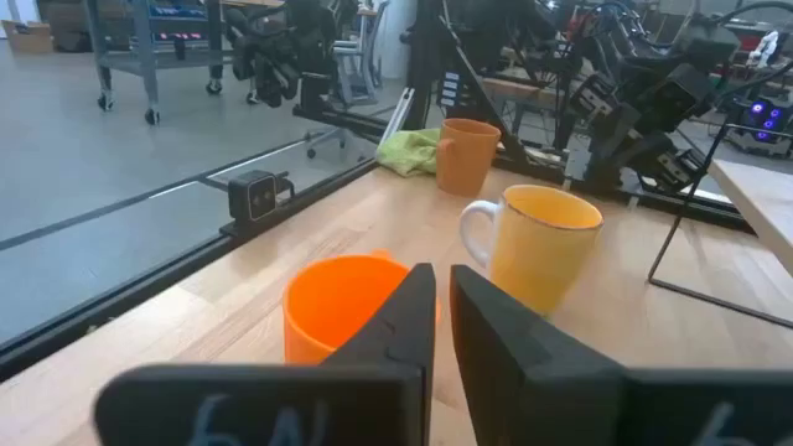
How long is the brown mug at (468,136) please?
~0.119 meters.
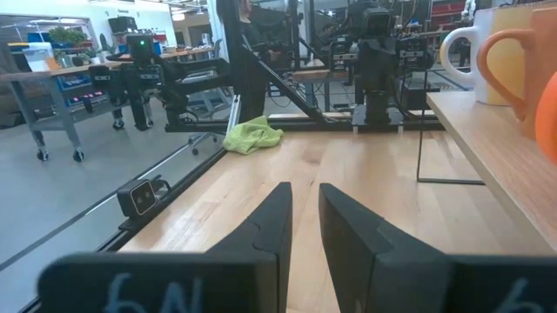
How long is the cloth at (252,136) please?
~0.129 meters.
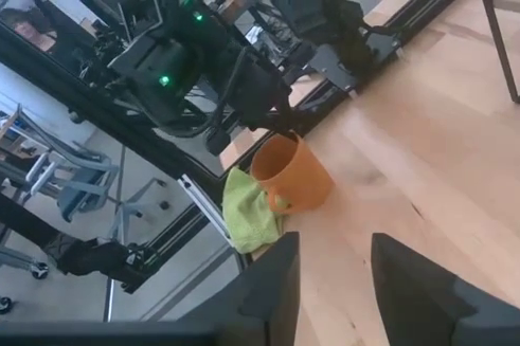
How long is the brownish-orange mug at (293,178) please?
~0.118 meters.
